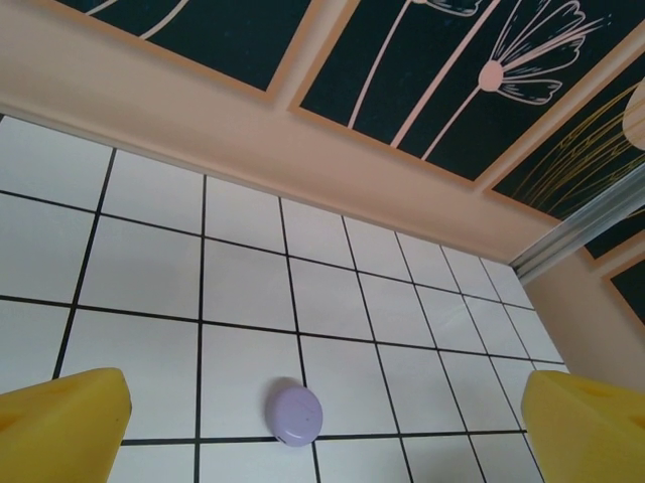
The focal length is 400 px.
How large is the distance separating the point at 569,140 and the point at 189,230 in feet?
1.799

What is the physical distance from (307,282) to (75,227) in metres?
0.237

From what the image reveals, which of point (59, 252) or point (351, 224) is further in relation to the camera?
point (351, 224)

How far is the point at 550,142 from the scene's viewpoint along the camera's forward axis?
0.579 metres

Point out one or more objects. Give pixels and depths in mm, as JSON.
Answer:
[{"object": "lilac case", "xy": [294, 413], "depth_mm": 327}]

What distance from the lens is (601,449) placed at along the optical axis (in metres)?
0.071

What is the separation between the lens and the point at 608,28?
17.97 inches

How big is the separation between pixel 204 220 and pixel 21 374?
0.216m

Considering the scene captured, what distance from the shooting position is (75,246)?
1.116 ft

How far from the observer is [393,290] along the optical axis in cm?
53.1

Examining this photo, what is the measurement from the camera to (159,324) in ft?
1.101

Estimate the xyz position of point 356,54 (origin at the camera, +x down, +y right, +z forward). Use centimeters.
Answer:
(-20.6, 3.9, 43.2)

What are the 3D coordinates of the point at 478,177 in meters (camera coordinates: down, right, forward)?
(-0.102, 0.243, 0.611)

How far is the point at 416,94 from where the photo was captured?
0.482 m

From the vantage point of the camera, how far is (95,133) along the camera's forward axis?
17.10 inches

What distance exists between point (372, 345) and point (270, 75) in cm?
31.9

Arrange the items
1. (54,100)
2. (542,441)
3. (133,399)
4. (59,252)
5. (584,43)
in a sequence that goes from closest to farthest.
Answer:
(542,441) < (133,399) < (59,252) < (54,100) < (584,43)

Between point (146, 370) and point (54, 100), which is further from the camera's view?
point (54, 100)
